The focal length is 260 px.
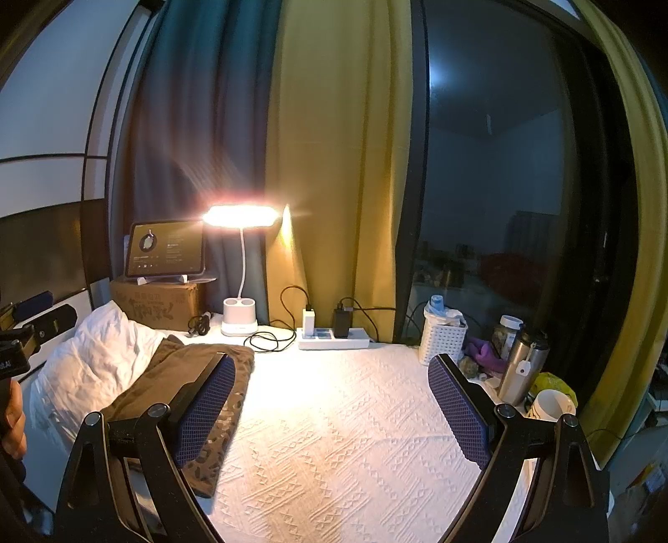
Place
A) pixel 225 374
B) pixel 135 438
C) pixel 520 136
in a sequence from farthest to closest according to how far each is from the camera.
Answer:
pixel 520 136, pixel 225 374, pixel 135 438

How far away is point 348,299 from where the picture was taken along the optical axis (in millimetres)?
674

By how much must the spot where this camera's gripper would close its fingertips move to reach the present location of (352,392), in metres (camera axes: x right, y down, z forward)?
(0.040, 0.178, 0.359)

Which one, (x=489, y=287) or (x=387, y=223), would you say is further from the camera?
(x=489, y=287)

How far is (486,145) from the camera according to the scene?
566 millimetres

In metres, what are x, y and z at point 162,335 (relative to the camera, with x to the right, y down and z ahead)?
(-0.407, 0.119, 0.511)

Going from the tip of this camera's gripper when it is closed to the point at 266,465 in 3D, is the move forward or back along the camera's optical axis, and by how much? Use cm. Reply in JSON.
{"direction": "forward", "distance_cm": 17.2}

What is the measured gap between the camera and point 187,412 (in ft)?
0.215

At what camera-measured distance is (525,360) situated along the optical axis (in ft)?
1.217

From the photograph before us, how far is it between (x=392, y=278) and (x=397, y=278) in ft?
0.241

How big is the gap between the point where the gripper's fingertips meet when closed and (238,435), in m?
0.339

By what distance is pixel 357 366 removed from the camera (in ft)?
1.906

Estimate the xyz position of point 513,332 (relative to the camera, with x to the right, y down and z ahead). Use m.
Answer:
(0.451, 0.115, 0.517)

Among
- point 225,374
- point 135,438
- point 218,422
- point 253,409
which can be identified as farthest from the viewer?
point 253,409

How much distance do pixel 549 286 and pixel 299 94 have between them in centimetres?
99.9

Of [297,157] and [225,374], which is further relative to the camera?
[297,157]

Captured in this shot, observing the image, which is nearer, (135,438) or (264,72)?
(135,438)

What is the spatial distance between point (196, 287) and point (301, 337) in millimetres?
313

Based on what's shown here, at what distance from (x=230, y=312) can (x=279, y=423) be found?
0.374 m

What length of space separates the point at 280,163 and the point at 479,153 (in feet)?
1.788

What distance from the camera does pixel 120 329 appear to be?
1.486 feet

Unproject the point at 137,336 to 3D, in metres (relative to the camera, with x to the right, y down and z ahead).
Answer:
(-0.461, 0.120, 0.475)

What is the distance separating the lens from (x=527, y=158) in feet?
1.966

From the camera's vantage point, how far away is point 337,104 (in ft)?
1.565

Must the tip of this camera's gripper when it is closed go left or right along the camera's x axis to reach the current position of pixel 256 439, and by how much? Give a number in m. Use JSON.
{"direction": "left", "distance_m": 0.123}

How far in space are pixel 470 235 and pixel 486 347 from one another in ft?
1.042

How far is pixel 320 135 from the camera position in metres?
0.502
